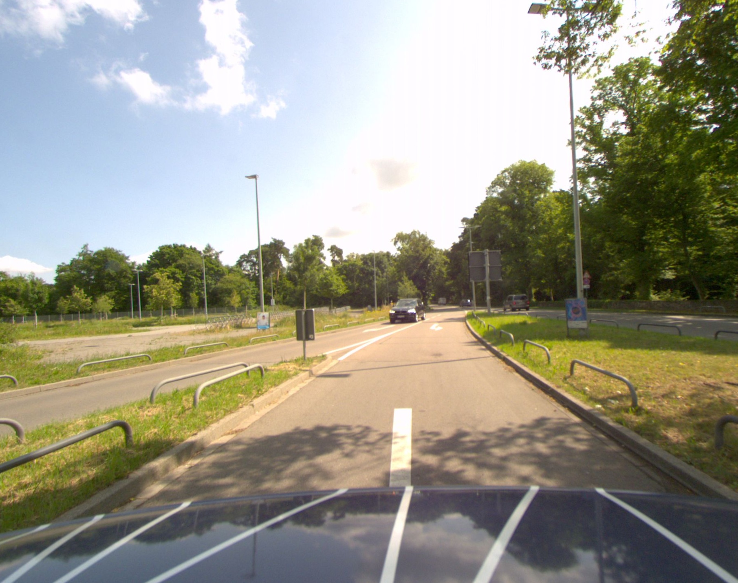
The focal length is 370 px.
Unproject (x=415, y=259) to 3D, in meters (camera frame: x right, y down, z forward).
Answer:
(8.25, -5.39, 62.36)

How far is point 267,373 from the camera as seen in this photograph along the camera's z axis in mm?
8266

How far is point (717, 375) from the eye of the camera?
5.36 meters

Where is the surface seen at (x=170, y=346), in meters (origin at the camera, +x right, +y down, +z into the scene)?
(-8.96, 2.55, 18.21)

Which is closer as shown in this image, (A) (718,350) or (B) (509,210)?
(A) (718,350)

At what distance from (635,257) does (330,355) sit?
1228 inches

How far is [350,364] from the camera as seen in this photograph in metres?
9.82

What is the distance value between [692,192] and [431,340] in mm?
20206

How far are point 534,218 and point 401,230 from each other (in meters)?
32.2

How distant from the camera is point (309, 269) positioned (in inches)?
1130

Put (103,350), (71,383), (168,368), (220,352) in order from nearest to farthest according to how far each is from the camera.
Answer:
(71,383) < (168,368) < (220,352) < (103,350)

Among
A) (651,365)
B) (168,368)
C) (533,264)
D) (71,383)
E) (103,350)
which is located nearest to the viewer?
(651,365)

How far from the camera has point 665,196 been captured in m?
21.1

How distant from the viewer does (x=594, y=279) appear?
41114mm

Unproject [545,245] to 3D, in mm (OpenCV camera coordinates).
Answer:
(22722, -5940, 45119)

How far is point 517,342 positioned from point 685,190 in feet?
65.9

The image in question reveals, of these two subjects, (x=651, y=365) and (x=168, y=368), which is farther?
(x=168, y=368)

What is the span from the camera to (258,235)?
20.6m

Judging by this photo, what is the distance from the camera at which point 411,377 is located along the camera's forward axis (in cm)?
786

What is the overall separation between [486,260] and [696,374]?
68.4ft

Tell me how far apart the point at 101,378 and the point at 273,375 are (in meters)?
5.19

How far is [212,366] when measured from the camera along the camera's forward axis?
446 inches

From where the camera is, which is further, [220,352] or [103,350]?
[103,350]
